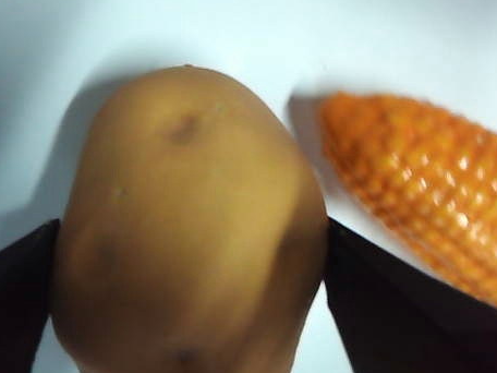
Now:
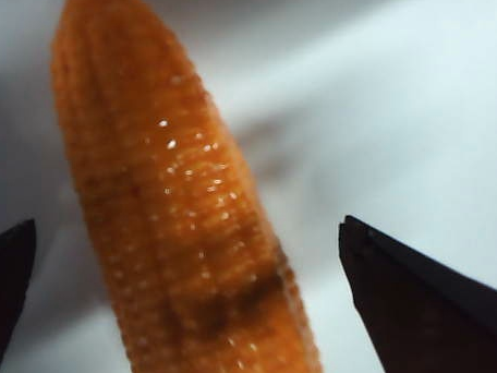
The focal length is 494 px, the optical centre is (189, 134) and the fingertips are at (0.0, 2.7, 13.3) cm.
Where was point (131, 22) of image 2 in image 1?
[414, 123]
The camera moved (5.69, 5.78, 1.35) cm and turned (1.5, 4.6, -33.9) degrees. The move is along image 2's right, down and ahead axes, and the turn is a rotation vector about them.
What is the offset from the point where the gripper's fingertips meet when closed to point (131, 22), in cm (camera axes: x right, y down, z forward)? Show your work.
Same point in image 1: (414, 123)
Lens distortion: small
Corrected for the turn = (414, 123) rotated by (-1.5, -4.6, 33.9) degrees = (336, 248)
Disparity in y = 248 − 22 = 226 px
Pixels from centre = 248 − 134 = 114 px
Depth = (focal length × move down − pixels from centre × move ahead) / disparity = (494 × 5.78 − 114 × 1.35) / 226 = (2855.32 − 153.9) / 226 = 2701.42 / 226 = 12.0 cm
Right of the camera = (x − centre x) × depth / focal length = (131 − 189) × 12.0 / 494 = -1.4 cm
Down from the camera = (y − centre y) × depth / focal length = (22 − 134) × 12.0 / 494 = -2.7 cm
From the fingertips = (right, down, depth) − fingertips = (-1.4, -2.7, 12.0) − (0.0, 2.7, 13.3) = (-1.4, -5.4, -1.3) cm
Between the fingers? no
